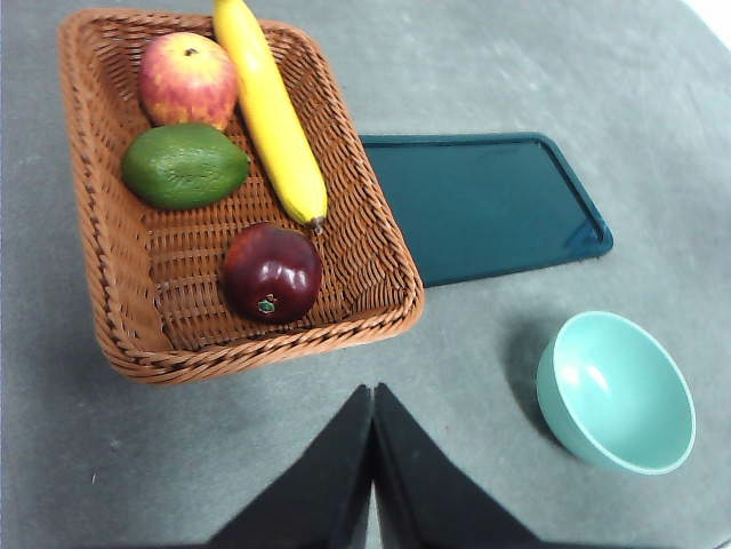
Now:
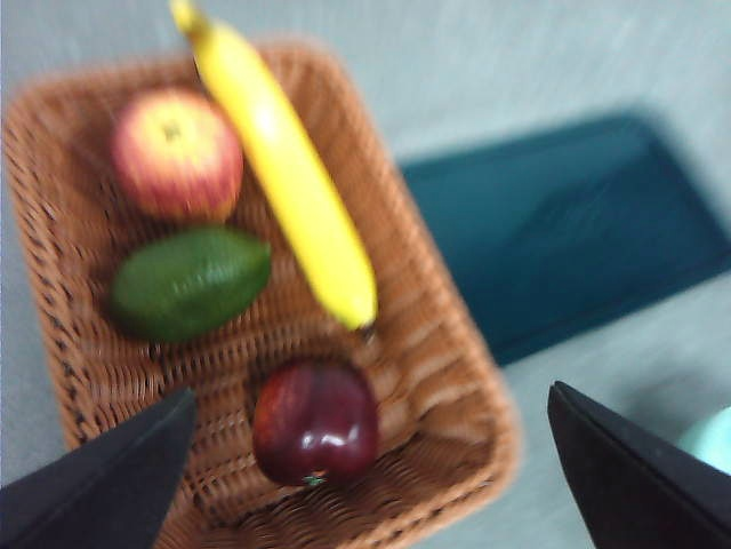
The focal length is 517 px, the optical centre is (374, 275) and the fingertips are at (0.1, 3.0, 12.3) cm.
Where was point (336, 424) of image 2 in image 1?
[289, 262]
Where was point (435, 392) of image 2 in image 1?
[367, 278]
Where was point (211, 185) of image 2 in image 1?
[212, 98]
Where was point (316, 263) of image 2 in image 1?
[283, 171]
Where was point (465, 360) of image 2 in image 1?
[389, 245]
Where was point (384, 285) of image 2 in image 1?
[333, 203]
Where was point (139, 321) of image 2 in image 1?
[144, 177]
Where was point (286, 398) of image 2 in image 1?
[254, 235]
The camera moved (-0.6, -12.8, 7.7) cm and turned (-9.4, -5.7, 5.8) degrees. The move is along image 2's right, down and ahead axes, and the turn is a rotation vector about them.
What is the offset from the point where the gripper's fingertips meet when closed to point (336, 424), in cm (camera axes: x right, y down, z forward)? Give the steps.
In image 1: (289, 262)
Lens distortion: small
With the camera's turn undone = (289, 262) rotated by (9.4, 5.7, -5.8) degrees = (335, 183)
Parallax in y = 183 - 424 = -241 px
Pixels from centre = 183 - 275 = -92 px
Depth = (focal length * move down - pixels from centre * move ahead) / parallax = (517 * (-12.8) - (-92) * 7.7) / (-241) = (-6617.6 - (-708.4)) / (-241) = -5909.2 / (-241) = 24.5 cm
Right of the camera = (x - centre x) * depth / focal length = (336 - 374) * 24.5 / 517 = -1.8 cm
Down from the camera = (y - centre y) * depth / focal length = (424 - 275) * 24.5 / 517 = 7.1 cm
From the fingertips = (right, down, depth) - fingertips = (-1.8, 7.1, 24.5) - (0.1, 3.0, 12.3) = (-1.9, 4.1, 12.2) cm
Is that point where the fingertips would close? no
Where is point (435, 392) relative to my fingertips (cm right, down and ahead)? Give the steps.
In image 1: (367, 278)
Lens distortion: small
With the camera's turn undone = (367, 278) rotated by (9.4, 5.7, -5.8) degrees = (415, 190)
Parallax in y = 190 - 392 = -202 px
Pixels from centre = 190 - 275 = -85 px
Depth = (focal length * move down - pixels from centre * move ahead) / parallax = (517 * (-12.8) - (-85) * 7.7) / (-202) = (-6617.6 - (-654.5)) / (-202) = -5963.1 / (-202) = 29.5 cm
Right of the camera = (x - centre x) * depth / focal length = (435 - 374) * 29.5 / 517 = 3.5 cm
Down from the camera = (y - centre y) * depth / focal length = (392 - 275) * 29.5 / 517 = 6.7 cm
From the fingertips = (right, down, depth) - fingertips = (3.5, 6.7, 29.5) - (0.1, 3.0, 12.3) = (3.4, 3.7, 17.2) cm
Is that point where the fingertips would close? no
